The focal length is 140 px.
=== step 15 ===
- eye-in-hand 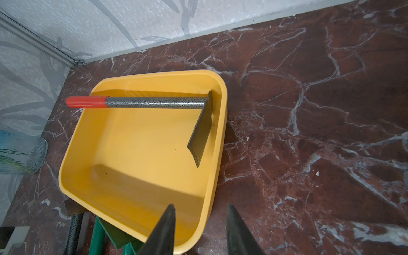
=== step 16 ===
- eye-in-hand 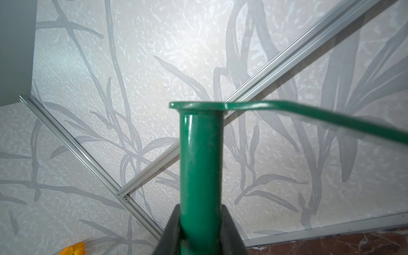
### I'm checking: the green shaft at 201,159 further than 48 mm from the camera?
yes

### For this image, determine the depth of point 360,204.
330 mm or so.

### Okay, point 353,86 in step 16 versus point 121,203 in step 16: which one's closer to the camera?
The closer one is point 353,86 in step 16.

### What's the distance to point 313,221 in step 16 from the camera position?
Approximately 388 mm.

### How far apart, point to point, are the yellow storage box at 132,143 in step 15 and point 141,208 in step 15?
Around 142 mm, point to point.

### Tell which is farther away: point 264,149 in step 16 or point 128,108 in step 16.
Point 128,108 in step 16 is further.

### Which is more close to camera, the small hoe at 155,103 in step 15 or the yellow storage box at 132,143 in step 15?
The small hoe sits closer.

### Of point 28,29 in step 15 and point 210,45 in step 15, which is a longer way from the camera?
Point 28,29 in step 15, it's more distant.

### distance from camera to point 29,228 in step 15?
Maybe 419 mm.

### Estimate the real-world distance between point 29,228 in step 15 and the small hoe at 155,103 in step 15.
Roughly 538 mm in a straight line.

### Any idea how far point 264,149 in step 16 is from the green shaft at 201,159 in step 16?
Close to 338 mm.

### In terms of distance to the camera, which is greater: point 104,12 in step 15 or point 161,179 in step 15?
I'd go with point 104,12 in step 15.

